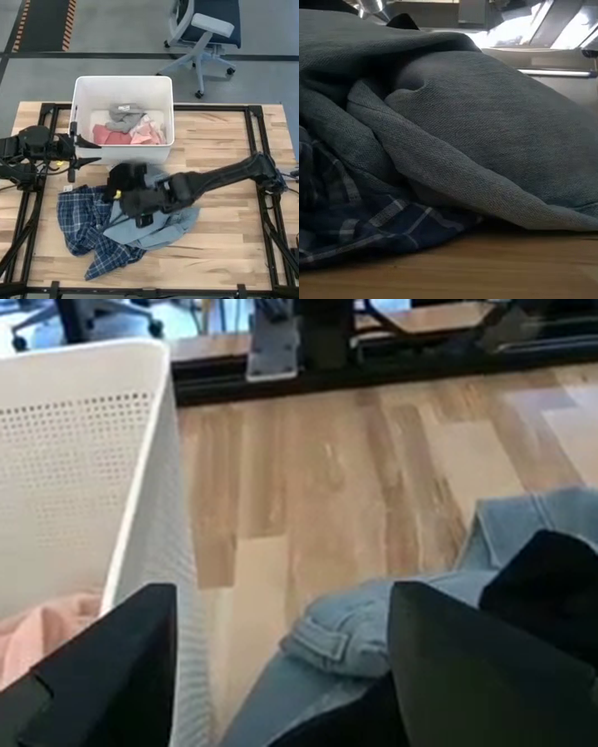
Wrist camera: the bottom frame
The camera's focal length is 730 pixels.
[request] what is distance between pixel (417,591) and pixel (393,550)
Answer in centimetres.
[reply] 43.6 centimetres
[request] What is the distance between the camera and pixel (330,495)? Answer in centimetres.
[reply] 59.5 centimetres
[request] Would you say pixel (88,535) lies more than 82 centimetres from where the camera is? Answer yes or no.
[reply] no
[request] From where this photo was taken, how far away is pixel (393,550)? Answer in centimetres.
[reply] 53.6 centimetres
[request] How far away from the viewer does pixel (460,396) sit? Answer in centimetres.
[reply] 69.8 centimetres
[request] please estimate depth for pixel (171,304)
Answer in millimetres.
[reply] 2854 millimetres
